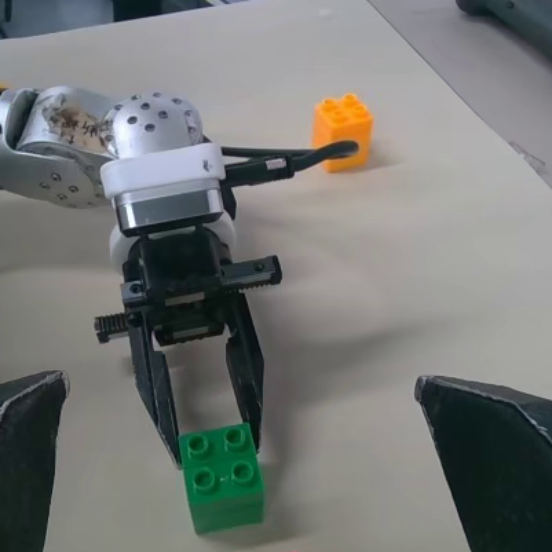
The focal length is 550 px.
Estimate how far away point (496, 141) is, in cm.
40.3
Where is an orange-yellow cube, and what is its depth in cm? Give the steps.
Pixel: (342, 117)
Endpoints: (313, 132), (370, 132)
Apparent span = 370 − 313 = 57 px
Actual span ≈ 3.9 cm
Distance from the camera = focal length × actual span / apparent span = 550 × 3.9 / 57 = 37.6 cm
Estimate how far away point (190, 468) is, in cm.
22.3
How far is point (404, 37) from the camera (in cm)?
51.7
